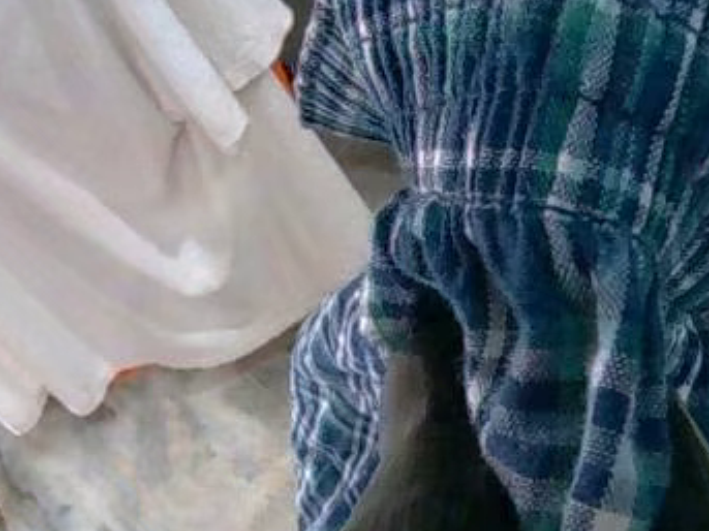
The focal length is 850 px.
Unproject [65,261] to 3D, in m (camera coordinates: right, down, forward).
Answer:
(-0.258, -0.002, 0.798)

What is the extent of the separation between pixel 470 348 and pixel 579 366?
0.01 meters

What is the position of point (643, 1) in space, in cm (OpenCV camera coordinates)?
(2.6, -2.4, 7.3)

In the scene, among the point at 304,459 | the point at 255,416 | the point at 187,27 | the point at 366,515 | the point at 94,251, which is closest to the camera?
the point at 366,515

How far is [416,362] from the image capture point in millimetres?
74

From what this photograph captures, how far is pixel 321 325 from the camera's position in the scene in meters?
0.14

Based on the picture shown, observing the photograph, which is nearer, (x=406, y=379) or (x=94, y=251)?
(x=406, y=379)

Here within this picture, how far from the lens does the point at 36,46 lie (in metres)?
0.67

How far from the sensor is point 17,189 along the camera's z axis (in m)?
0.74

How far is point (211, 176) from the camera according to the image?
0.78m

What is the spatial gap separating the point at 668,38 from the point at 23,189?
0.73m

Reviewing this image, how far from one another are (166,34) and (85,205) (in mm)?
190

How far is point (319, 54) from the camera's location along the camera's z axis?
108 millimetres

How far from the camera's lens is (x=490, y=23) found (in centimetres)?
7.8

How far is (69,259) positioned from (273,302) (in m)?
0.20

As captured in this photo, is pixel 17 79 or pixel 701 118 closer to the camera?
pixel 701 118

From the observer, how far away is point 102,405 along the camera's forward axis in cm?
107.0

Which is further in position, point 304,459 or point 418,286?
point 304,459

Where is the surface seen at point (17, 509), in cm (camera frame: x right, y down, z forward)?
(-38.6, 28.4, 101.0)

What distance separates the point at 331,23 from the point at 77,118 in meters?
0.66

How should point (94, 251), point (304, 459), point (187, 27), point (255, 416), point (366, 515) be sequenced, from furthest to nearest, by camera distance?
1. point (255, 416)
2. point (94, 251)
3. point (187, 27)
4. point (304, 459)
5. point (366, 515)

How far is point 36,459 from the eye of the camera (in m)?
1.05

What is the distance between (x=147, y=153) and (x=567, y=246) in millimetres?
714
